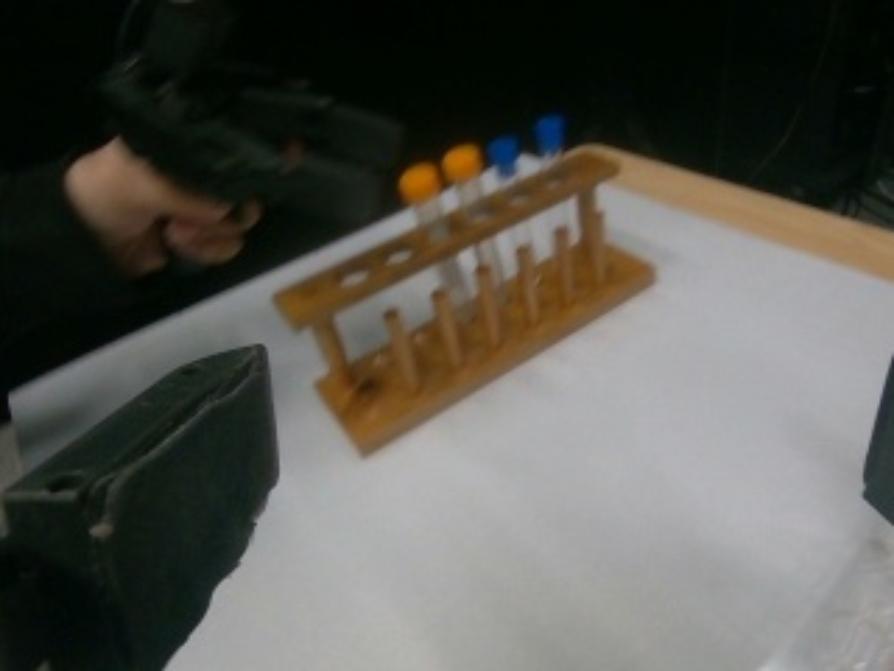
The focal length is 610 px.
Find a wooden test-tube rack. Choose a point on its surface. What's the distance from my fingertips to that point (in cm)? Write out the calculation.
Where the fingertips would meet: pixel (555, 381), depth ≈ 11.2 cm
Wooden test-tube rack: pixel (386, 387), depth ≈ 37.2 cm
Ahead = object depth - fingertip depth = 37.2 - 11.2 = 26.0 cm
Right of the fingertips ≈ -8.2 cm
Down from the fingertips ≈ 2.2 cm
Distance = √(ahead² + right² + down²) = √(26.0² + (-8.2)² + 2.2²) = 27.4 cm
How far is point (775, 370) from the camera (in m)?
0.359
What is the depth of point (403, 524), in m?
0.312
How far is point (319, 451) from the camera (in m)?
0.359
